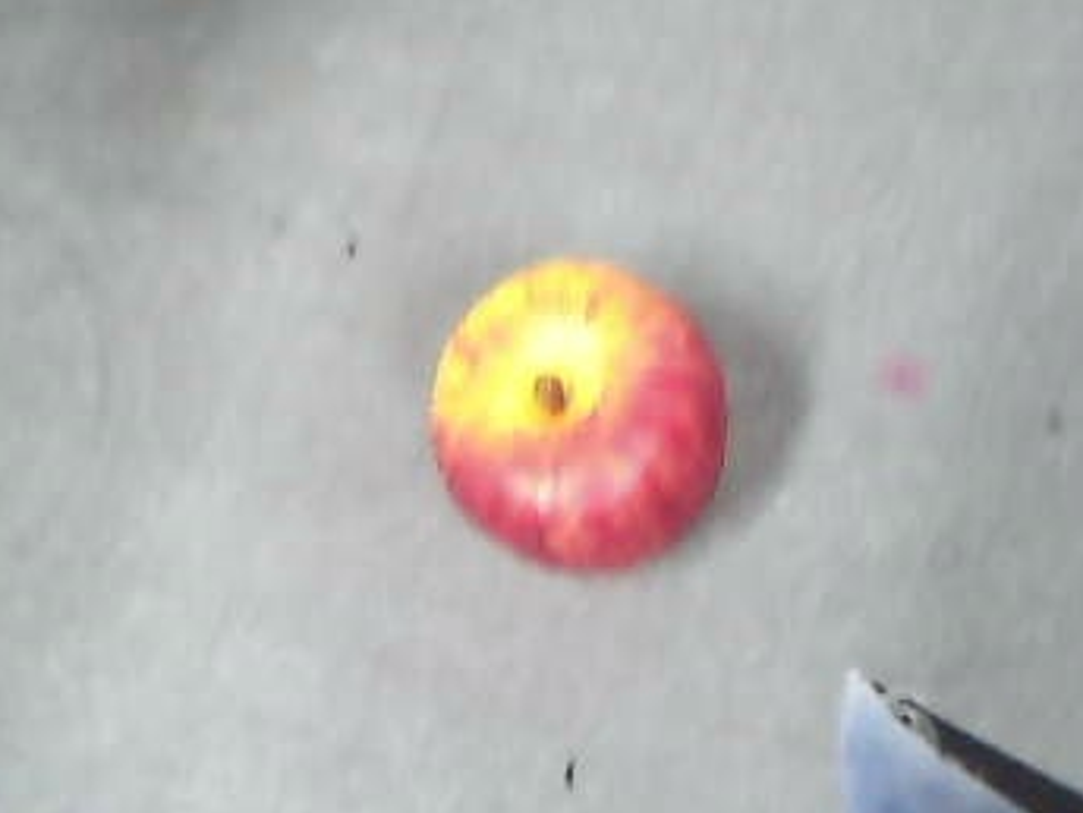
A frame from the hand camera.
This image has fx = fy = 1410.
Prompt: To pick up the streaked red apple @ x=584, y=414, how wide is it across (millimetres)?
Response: 72 mm

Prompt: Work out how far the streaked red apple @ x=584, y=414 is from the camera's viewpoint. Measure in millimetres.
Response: 326 mm

